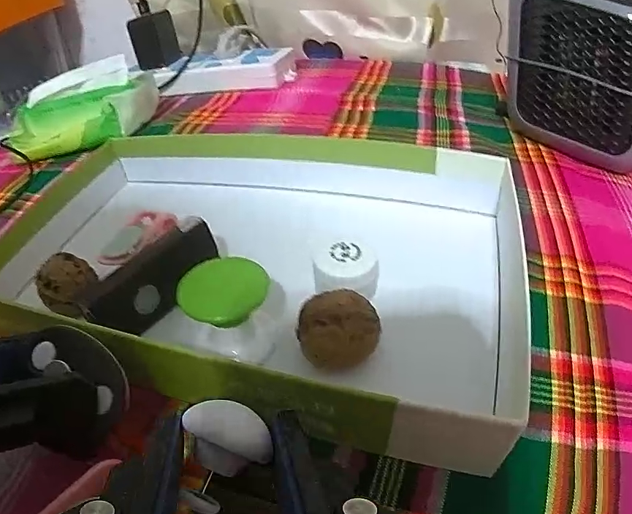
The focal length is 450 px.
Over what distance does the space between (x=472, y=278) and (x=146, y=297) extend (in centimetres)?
14.4

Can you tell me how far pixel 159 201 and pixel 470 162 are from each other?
18.3 cm

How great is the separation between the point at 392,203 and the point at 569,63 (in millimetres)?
179

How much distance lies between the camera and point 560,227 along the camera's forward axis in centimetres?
22.8

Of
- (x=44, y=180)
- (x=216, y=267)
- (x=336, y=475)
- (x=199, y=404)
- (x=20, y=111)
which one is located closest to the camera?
(x=336, y=475)

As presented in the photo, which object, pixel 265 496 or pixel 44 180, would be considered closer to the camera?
pixel 265 496

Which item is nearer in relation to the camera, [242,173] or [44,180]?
[242,173]

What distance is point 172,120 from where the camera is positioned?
1.253ft

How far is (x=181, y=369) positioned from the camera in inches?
5.36

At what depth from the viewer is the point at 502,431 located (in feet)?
0.36

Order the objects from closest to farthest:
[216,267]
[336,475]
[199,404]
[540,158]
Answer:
[336,475], [199,404], [216,267], [540,158]

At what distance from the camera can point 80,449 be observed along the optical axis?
118mm

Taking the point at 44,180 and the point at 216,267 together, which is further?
the point at 44,180

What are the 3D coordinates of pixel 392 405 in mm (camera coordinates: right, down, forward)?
(22, 39, 116)

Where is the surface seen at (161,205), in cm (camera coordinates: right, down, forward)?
(-9.4, -3.3, 26.3)

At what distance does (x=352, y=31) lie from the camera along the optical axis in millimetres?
474

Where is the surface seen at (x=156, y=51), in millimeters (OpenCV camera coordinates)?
(-167, -239, 450)

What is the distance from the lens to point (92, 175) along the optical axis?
0.26 metres

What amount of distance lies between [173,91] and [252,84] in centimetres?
9.2

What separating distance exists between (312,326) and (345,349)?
0.01 m

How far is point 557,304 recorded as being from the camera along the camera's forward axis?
0.18 metres

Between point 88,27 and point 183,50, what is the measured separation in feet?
0.60

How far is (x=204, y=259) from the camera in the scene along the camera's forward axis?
20.1 centimetres
